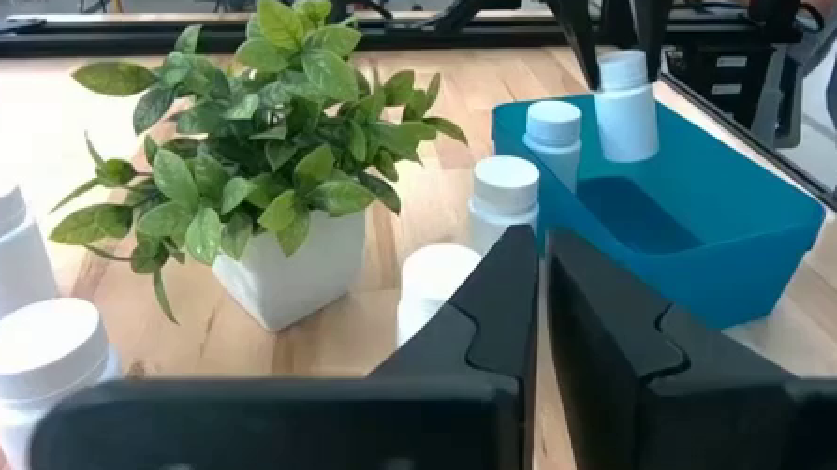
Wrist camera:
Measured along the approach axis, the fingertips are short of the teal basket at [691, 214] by 28.6 cm.
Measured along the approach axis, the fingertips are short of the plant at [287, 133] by 14.2 cm.
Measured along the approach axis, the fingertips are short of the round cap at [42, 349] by 6.3 cm.
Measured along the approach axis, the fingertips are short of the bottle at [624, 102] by 26.5 cm.
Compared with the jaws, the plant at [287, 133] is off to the left.
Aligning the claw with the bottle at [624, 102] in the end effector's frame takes 7.4 cm to the right and 4.7 cm down.
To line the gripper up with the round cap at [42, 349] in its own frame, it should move 15.5 cm to the left and 7.3 cm down.
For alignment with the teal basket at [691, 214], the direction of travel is right.
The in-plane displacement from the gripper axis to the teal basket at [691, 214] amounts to 13.2 cm to the right and 13.4 cm down.
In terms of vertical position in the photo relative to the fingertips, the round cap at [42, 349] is further down.
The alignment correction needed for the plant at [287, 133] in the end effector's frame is 9.4 cm to the left and 2.6 cm down.
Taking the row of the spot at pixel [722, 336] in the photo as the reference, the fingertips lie above it.
